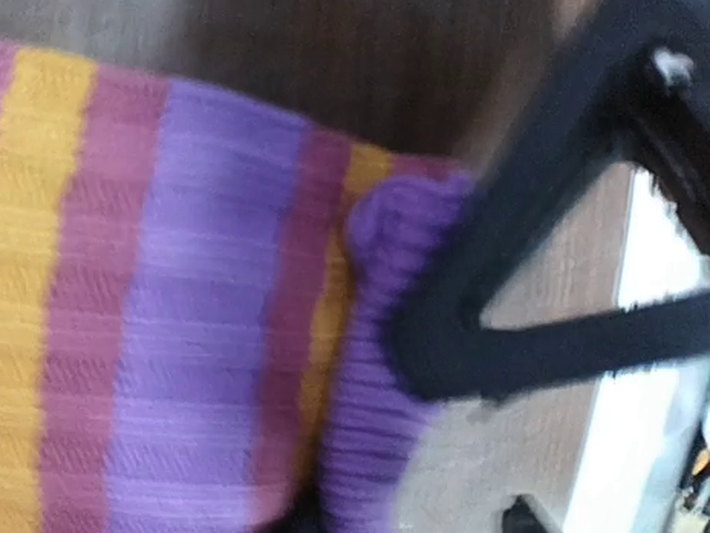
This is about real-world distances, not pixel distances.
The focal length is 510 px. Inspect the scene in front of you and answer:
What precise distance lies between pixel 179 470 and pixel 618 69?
0.09 metres

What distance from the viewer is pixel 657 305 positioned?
0.06 meters

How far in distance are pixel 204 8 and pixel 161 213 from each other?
3.0 centimetres

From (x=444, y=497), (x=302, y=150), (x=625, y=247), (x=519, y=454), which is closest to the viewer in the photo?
(x=302, y=150)

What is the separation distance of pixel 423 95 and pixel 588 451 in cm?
18.2

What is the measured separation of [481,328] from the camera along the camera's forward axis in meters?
0.08

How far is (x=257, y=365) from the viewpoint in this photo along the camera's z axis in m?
0.08

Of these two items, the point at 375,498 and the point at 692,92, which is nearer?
the point at 692,92

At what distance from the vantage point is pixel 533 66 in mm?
118

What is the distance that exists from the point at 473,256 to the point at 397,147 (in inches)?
1.14

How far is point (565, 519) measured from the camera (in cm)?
20.6

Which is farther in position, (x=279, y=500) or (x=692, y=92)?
(x=279, y=500)

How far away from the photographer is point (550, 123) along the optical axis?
0.07 metres

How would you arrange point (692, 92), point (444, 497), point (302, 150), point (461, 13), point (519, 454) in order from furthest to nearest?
point (519, 454) → point (444, 497) → point (461, 13) → point (302, 150) → point (692, 92)

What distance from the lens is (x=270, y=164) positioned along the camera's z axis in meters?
0.07

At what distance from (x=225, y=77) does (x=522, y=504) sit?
0.286 ft

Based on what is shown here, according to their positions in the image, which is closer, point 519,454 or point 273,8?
point 273,8

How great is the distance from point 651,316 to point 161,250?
0.209 ft

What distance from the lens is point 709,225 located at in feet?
0.23

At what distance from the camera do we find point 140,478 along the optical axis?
0.213 ft

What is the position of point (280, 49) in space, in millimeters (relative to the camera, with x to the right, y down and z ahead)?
(-12, -33, 75)

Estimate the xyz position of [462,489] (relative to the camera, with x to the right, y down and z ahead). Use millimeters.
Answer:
(30, 64, 136)

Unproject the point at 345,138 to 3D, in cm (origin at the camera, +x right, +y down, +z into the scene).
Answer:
(-0.2, -2.1, 8.5)
